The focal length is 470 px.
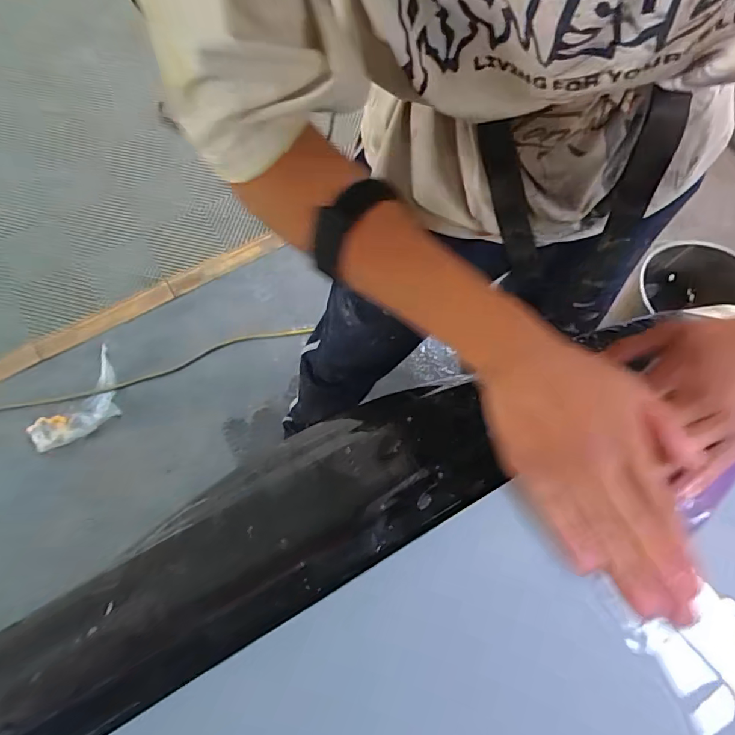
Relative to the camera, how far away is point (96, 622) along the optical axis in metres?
0.323

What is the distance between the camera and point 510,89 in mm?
348

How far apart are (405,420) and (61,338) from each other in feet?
4.464

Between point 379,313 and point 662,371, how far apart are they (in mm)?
392

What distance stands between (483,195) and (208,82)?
11.30 inches

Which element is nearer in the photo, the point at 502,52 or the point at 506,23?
the point at 506,23

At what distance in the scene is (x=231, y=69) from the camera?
271mm

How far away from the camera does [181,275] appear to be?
138.2 cm

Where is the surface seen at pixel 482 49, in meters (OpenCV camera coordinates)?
(0.079, -0.218, 0.323)

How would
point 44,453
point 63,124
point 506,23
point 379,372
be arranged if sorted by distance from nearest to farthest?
1. point 506,23
2. point 379,372
3. point 44,453
4. point 63,124

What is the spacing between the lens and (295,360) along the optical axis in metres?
1.349

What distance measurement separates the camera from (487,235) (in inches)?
20.62

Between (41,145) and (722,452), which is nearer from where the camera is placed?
(722,452)

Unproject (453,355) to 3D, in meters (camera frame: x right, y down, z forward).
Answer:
(0.243, -0.033, 1.338)

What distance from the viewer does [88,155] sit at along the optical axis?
1418mm

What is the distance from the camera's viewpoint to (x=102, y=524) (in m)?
1.281

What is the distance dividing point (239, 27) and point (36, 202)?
1173 mm

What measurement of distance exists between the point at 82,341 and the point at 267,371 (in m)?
0.650

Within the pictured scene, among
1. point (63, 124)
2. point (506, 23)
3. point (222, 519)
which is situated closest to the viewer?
point (506, 23)

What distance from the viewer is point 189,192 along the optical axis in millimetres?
1513

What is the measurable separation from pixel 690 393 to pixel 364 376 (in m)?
0.570

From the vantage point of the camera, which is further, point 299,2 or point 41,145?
point 41,145

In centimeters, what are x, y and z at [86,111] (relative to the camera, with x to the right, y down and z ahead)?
(-94.8, -86.3, 158.9)
